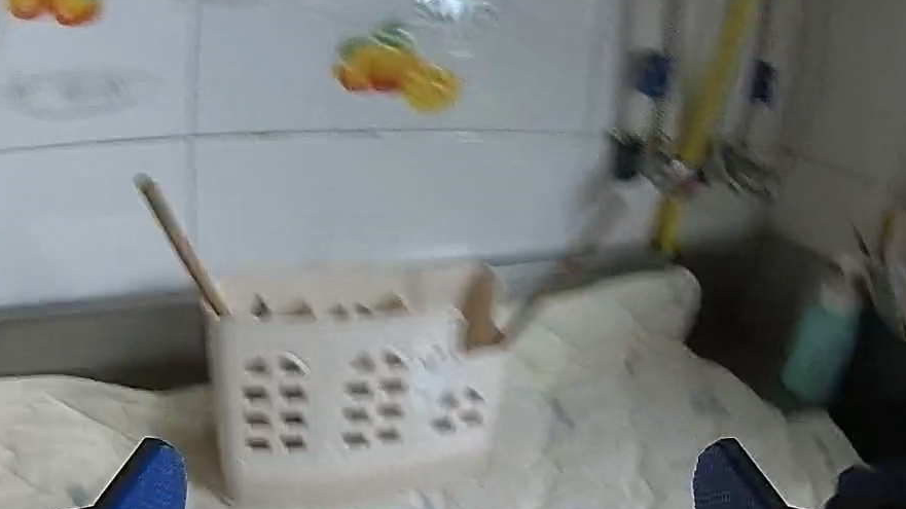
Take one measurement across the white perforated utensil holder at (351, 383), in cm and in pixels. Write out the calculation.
True size ~ 15.3 cm
Edge pixels: (351, 269), (368, 496)
Size in pixels = sqrt((368 - 351)**2 + (496 - 269)**2) = 228 px
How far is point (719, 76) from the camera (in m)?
0.539
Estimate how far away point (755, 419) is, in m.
0.528
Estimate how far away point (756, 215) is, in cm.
70.0
